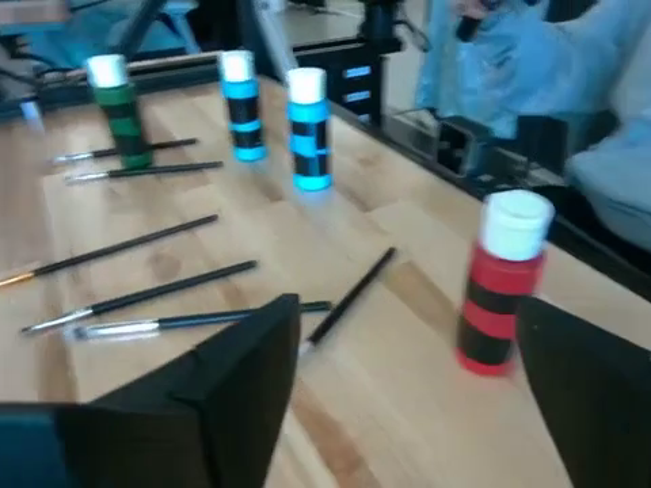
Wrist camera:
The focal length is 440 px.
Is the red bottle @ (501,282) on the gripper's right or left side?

With the gripper as reference, the red bottle @ (501,282) sits to the right.

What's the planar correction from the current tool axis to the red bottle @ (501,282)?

To line the gripper up with the red bottle @ (501,282) in its own frame, it should move 48 millimeters right and 27 millimeters down.

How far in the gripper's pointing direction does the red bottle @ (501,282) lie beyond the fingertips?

The forward offset of the red bottle @ (501,282) from the gripper's fingertips along the approach axis is 84 millimeters.

